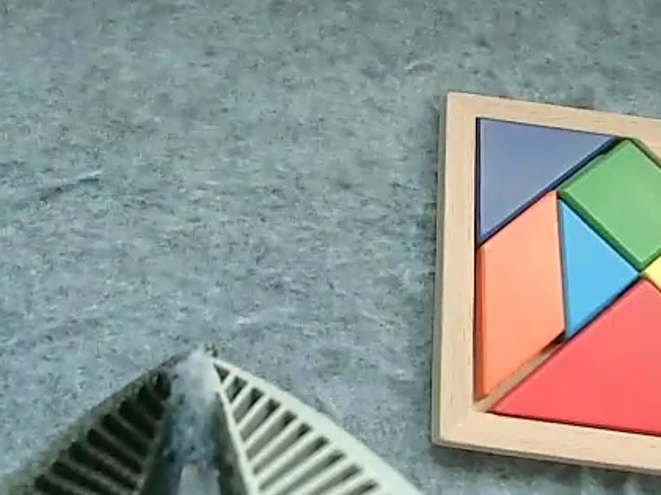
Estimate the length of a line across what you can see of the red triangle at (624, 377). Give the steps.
True size ≈ 4.7 cm
Edges: (617, 430), (637, 283)
Size in the image = sqrt((637 - 617)^2 + (430 - 283)^2) = 148 px
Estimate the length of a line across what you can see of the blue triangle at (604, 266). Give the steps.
True size ≈ 2.2 cm
Edges: (563, 269), (631, 265)
Size in the image = sqrt((631 - 563)^2 + (269 - 265)^2) = 68 px
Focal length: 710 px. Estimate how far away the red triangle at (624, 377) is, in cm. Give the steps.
Distance from the camera = focal length * true size / size in the image = 710 * 4.7 / 148 = 22.5 cm
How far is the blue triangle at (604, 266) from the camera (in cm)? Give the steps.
Distance from the camera = focal length * true size / size in the image = 710 * 2.2 / 68 = 23.0 cm
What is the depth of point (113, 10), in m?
0.265
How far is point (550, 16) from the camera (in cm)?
27.4
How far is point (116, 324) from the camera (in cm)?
21.8
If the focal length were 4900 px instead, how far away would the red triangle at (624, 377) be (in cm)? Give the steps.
Distance from the camera = focal length * true size / size in the image = 4900 * 4.7 / 148 = 155.6 cm
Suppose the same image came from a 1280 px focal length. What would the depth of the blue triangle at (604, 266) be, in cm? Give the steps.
Distance from the camera = focal length * true size / size in the image = 1280 * 2.2 / 68 = 41.4 cm
